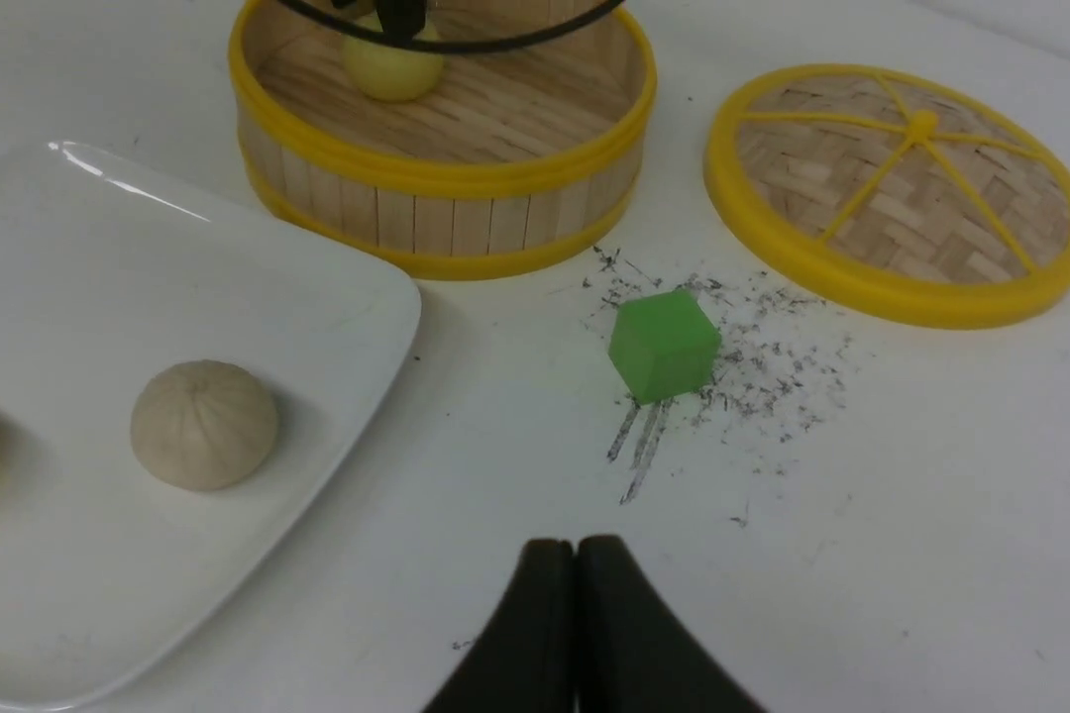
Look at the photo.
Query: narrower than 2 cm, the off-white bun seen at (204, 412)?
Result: No
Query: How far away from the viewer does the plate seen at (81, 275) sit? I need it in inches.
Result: ~16.5 in
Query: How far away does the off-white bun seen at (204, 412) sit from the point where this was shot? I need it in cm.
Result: ~32.9 cm
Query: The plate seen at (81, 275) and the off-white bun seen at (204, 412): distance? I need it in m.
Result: ~0.141 m
